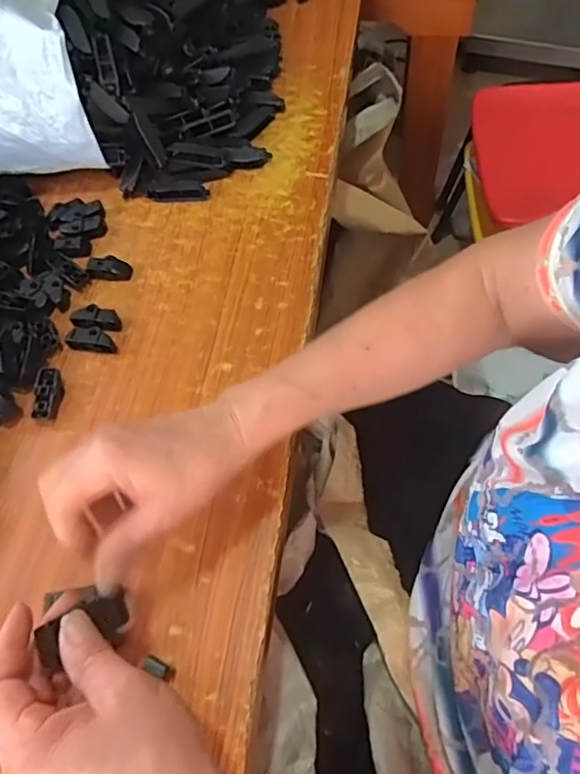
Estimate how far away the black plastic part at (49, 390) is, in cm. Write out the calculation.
Endpoints: (51, 366), (45, 421)
Physical size ~ 4.9 cm
Apparent size = sqrt((51 - 45)**2 + (421 - 366)**2) = 55 px
Focal length ~ 560 px
Distance = focal length * physical size / apparent size = 560 * 4.9 / 55 = 49.9 cm
